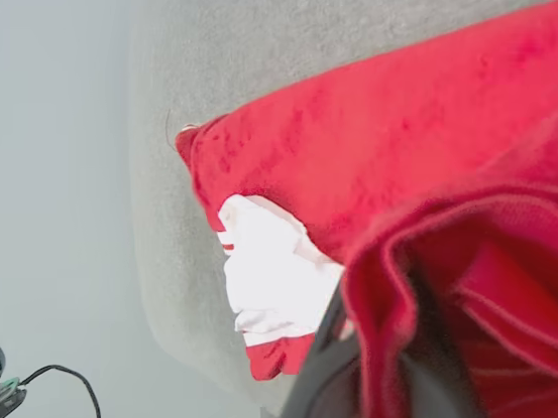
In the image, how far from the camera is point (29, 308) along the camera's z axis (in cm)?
88.0

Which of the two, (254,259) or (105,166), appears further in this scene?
(105,166)

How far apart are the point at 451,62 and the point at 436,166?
0.117 feet

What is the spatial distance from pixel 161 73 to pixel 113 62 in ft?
1.675

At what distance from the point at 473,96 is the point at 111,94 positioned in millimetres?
925

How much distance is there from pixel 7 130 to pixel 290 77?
0.779 metres

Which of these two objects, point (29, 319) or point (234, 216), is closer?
point (234, 216)

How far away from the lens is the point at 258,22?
322 mm

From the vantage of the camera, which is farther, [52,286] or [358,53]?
[52,286]

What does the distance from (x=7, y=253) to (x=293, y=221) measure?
775 millimetres

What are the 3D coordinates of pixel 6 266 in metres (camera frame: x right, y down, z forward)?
(-0.430, 0.095, 0.878)

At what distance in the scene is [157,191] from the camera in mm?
550

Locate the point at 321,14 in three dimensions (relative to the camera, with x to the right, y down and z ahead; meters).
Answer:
(0.022, -0.097, 0.255)

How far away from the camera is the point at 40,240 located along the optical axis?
0.912 m

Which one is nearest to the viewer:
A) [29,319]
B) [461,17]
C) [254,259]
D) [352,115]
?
[461,17]

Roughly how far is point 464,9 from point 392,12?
42 millimetres

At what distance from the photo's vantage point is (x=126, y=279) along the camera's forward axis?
0.918 meters

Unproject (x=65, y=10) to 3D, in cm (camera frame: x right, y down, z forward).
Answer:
(-36.5, -34.5, 97.0)

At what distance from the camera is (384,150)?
0.642ft

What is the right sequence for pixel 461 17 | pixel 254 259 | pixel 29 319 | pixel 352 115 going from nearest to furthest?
pixel 461 17 < pixel 352 115 < pixel 254 259 < pixel 29 319

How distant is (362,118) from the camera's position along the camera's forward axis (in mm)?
207

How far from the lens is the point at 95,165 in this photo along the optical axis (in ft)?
3.179

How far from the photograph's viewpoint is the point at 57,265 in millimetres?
902
